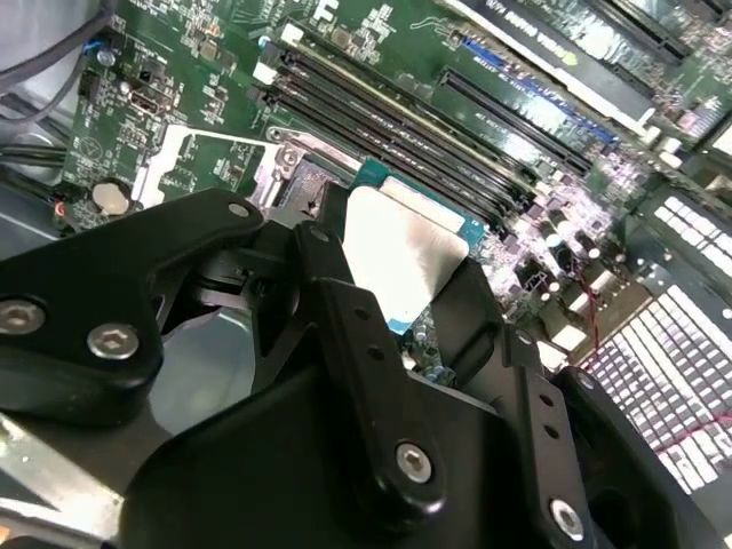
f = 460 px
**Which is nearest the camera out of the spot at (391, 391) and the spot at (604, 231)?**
The spot at (391, 391)

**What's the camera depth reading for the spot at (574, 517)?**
2.6 in

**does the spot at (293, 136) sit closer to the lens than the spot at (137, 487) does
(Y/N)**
N

